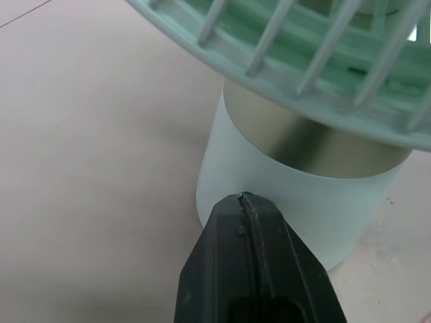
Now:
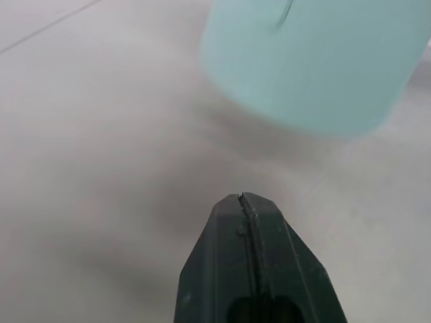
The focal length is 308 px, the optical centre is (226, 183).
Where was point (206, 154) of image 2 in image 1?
[177, 193]
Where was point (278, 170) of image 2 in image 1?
hidden
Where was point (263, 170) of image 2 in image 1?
hidden
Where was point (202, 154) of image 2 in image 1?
[171, 194]
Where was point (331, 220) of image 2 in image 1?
[343, 261]
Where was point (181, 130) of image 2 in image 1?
[141, 165]
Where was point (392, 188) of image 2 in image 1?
[400, 207]
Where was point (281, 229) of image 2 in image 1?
on the gripper
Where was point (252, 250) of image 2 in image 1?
on the gripper
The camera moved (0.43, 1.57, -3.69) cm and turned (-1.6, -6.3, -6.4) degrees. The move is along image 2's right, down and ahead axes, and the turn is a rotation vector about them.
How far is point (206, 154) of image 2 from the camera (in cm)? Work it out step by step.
In image 1: (177, 193)
Lens distortion: small
With the camera's turn undone = (177, 193) rotated by (1.6, 6.3, 6.4) degrees = (211, 181)
Parallax in y = 181 - 154 = 27 px
Pixels from centre = 181 - 183 = -2 px
Depth = (focal length * move down - pixels from centre * move ahead) / parallax = (308 * 1.57 - (-2) * (-3.69)) / 27 = (483.56 - 7.38) / 27 = 476.18 / 27 = 17.6 cm
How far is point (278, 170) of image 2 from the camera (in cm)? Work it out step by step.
In image 1: hidden, so can't triangulate
Depth: about 17.6 cm
